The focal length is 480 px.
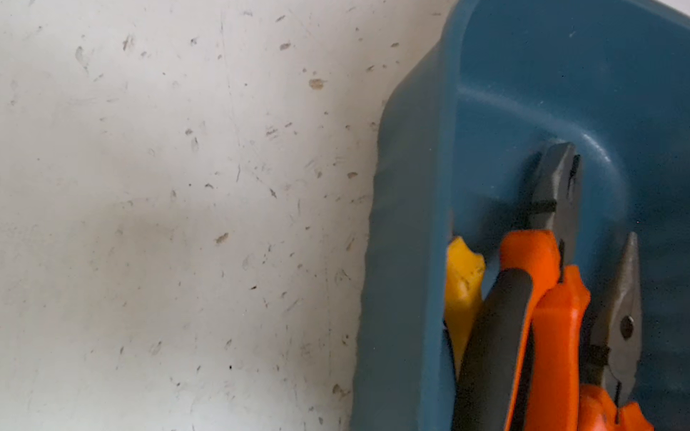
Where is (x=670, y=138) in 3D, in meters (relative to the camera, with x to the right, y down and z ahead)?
(0.146, -0.033, 0.255)

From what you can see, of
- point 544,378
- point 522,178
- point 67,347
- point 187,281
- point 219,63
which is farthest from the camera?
point 522,178

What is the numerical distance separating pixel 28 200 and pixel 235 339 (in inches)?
3.45

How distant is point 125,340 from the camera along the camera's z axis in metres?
0.156

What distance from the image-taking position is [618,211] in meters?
0.272

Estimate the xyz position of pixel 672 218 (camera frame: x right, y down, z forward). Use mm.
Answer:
(150, 2, 259)

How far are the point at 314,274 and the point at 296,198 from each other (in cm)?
3.0

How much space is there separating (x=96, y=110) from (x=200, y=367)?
9.7 cm

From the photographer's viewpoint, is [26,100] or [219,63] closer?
[26,100]

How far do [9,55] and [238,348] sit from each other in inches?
5.15

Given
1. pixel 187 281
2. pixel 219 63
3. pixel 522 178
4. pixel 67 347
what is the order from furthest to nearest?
pixel 522 178
pixel 219 63
pixel 187 281
pixel 67 347

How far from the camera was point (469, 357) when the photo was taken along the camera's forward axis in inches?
7.67

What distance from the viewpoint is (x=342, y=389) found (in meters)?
0.190

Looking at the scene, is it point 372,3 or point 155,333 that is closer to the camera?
point 155,333

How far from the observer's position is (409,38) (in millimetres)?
237

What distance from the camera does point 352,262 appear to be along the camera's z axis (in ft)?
0.661

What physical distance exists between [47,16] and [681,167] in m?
0.283

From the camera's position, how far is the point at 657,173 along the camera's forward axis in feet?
0.865

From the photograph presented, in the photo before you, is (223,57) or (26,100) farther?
(223,57)

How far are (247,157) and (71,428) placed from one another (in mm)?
112

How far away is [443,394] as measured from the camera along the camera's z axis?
0.674 ft

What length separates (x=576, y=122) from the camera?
26.2 cm

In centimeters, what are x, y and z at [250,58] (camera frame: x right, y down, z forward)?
(-4.1, -6.1, 19.8)
